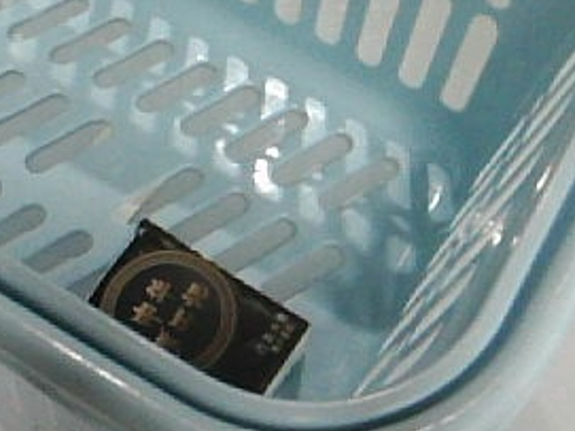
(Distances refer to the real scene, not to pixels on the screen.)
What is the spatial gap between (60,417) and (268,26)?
180 millimetres

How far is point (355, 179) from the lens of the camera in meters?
0.427

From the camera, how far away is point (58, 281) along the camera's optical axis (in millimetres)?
396

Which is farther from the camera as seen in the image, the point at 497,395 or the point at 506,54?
the point at 506,54

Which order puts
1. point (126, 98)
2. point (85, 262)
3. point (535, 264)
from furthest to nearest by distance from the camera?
point (126, 98) > point (85, 262) > point (535, 264)

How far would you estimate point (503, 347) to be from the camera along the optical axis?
208 mm

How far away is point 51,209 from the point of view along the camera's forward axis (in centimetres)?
40.9

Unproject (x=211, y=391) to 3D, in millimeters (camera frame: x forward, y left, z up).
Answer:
(198, 15, -34)

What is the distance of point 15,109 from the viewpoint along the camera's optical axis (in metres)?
0.428

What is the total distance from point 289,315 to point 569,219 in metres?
0.161

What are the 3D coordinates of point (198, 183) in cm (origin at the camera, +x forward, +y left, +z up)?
(41.9, 3.6, 1.3)

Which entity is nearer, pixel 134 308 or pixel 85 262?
pixel 134 308

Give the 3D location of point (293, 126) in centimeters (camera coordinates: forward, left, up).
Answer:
(43.6, -0.3, 3.7)

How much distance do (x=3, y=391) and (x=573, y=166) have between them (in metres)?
0.240

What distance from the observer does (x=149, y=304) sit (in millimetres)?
365

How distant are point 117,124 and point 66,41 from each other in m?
0.047

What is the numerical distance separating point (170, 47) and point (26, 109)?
0.067 metres

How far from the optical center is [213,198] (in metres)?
0.417

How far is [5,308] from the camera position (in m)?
0.203

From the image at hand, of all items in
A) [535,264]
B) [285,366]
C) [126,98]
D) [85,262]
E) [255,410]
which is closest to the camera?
[255,410]

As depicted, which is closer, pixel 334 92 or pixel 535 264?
pixel 535 264

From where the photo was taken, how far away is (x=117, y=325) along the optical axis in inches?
8.03

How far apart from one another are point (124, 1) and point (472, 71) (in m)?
0.157
